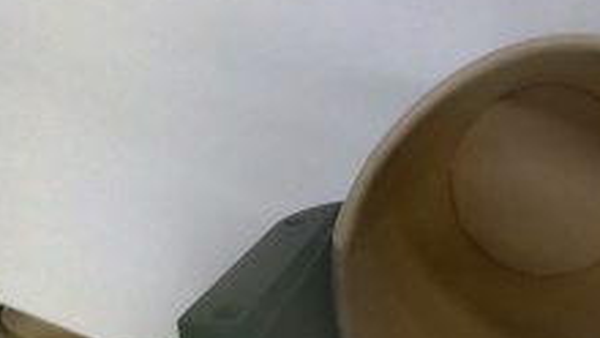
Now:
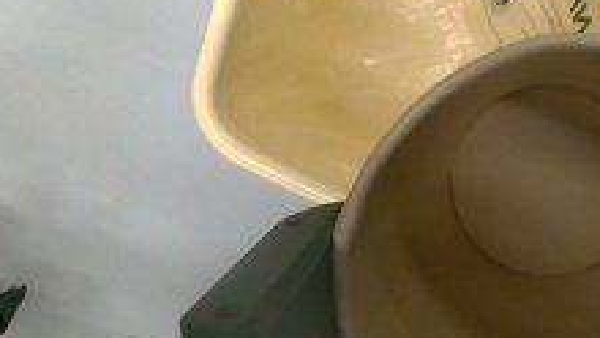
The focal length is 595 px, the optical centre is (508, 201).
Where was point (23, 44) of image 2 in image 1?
out of view
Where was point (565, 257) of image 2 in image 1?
moved
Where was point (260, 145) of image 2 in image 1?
out of view
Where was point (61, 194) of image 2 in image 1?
out of view
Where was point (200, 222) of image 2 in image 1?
out of view
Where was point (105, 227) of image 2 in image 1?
out of view
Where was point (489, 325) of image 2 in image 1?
moved
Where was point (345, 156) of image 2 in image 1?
out of view
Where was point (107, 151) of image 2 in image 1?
out of view
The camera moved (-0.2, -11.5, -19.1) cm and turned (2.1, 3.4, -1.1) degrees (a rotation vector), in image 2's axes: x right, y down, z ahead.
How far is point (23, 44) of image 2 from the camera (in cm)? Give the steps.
In image 1: out of view, so can't triangulate
Estimated depth ≈ 34.4 cm
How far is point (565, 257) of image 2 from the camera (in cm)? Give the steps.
In image 1: it moved, so can't triangulate
Estimated depth ≈ 18.0 cm
